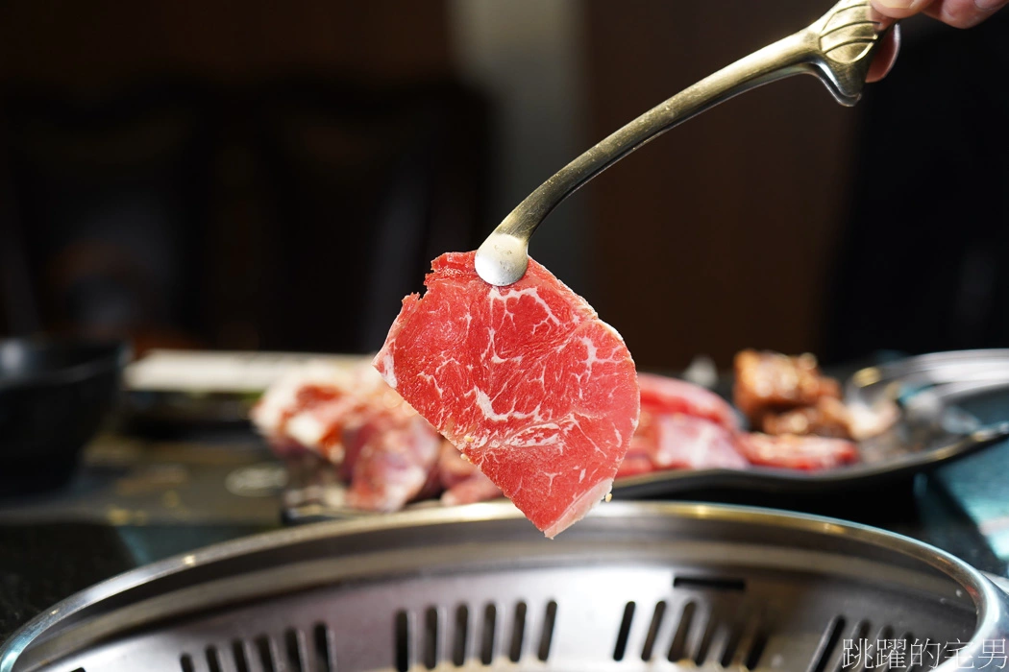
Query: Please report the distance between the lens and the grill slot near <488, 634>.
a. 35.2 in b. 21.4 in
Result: b
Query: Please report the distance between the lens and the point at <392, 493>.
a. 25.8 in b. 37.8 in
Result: a
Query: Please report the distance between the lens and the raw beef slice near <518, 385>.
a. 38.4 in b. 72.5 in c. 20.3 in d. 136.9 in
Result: c
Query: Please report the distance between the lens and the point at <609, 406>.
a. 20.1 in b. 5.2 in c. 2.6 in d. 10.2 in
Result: a
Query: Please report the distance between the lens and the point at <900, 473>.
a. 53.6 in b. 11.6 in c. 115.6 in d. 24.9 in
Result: d
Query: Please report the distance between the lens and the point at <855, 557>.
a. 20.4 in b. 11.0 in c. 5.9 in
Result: a
